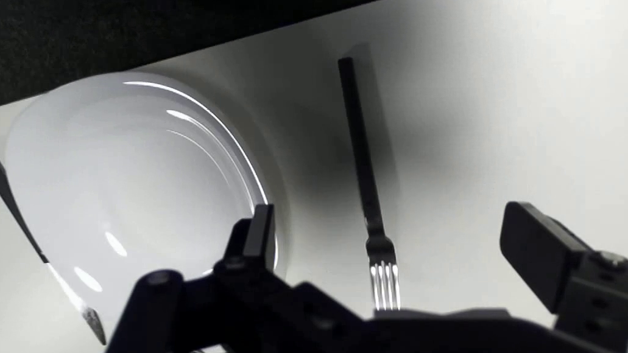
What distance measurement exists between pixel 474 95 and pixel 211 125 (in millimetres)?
176

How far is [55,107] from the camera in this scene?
11.13 inches

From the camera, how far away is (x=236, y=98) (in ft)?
0.962

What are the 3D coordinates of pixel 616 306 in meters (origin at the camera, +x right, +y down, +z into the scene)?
(0.064, 0.027, 0.090)

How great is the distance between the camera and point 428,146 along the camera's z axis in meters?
0.282

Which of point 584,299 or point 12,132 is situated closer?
point 584,299

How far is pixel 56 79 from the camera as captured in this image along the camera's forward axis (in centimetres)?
113.4

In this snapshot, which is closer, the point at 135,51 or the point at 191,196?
the point at 191,196

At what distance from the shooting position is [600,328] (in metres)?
0.084

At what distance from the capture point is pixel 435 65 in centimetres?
26.0

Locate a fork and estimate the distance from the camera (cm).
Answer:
(360, 146), 28.9 cm

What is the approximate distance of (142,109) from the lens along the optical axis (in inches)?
11.51

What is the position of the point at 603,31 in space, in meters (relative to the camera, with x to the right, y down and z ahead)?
(0.163, -0.082, 0.237)

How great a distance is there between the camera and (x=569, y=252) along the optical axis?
0.395 feet

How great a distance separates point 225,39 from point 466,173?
854 millimetres

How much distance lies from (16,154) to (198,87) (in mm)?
149

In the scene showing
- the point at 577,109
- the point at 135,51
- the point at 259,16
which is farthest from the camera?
the point at 135,51

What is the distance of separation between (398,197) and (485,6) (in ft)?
0.440
